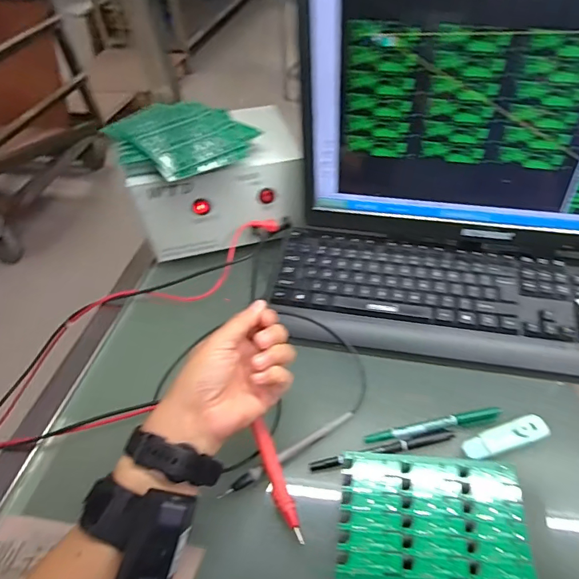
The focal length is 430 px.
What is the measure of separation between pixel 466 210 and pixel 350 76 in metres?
0.188

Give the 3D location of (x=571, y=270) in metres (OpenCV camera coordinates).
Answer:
(0.342, -0.023, 0.482)

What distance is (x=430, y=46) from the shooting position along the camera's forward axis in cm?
40.9

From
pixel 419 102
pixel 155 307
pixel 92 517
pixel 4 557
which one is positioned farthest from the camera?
pixel 155 307

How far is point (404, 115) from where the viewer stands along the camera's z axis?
44.7 centimetres

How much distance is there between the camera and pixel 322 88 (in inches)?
17.91

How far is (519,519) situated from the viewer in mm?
263

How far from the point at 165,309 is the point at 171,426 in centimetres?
29.0

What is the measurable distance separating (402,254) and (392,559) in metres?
0.351

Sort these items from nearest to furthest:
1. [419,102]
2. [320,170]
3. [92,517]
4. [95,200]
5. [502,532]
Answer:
[502,532]
[92,517]
[419,102]
[320,170]
[95,200]

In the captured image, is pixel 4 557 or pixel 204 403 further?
pixel 4 557

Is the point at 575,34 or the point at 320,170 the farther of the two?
the point at 320,170

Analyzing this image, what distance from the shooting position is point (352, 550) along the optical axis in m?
0.263

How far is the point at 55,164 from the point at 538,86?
1990mm

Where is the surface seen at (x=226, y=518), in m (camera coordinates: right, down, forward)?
(-0.053, 0.198, 0.356)

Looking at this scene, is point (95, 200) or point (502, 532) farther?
point (95, 200)

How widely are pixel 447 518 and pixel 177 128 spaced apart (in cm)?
48.8

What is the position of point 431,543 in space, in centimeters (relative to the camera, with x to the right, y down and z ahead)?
(9.6, 17.1, 26.0)

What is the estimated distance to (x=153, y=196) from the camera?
20.81 inches

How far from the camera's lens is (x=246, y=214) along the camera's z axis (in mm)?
577

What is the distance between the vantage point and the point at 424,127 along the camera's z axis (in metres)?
0.445

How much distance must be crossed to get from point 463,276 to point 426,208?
0.295 feet

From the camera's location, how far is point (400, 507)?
0.279m
